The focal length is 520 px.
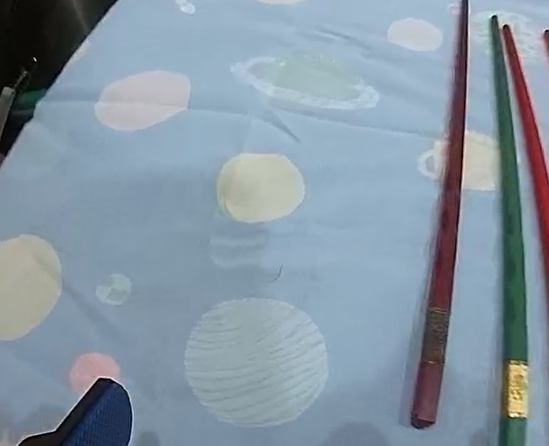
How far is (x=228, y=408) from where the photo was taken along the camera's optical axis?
16.1 cm

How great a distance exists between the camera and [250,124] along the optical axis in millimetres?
228

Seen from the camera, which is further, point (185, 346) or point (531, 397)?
point (185, 346)

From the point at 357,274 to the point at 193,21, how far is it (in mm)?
181

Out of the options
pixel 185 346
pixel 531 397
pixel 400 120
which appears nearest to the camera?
pixel 531 397

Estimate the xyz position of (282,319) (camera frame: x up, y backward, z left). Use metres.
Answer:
(-0.033, -0.176, -0.002)

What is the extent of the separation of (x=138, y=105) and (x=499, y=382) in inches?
7.85

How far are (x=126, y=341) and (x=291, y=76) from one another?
0.145m

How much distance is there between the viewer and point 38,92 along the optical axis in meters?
0.501

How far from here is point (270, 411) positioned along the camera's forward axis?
0.522ft

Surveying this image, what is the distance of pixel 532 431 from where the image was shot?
0.144m

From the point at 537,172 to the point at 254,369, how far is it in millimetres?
141

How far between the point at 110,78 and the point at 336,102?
120mm

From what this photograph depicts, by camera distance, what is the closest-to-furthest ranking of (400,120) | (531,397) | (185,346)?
(531,397), (185,346), (400,120)

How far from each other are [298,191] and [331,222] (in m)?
0.019

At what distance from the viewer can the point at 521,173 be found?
20.1cm

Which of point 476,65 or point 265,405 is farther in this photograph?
point 476,65

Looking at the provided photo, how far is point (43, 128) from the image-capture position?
0.243 meters

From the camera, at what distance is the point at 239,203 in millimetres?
205

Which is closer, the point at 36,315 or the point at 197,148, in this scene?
the point at 36,315

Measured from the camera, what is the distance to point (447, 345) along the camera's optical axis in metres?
0.165

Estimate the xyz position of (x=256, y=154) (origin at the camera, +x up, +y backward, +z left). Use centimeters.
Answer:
(2.9, -21.8, 0.8)

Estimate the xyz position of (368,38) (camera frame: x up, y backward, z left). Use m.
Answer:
(0.097, -0.257, -0.048)
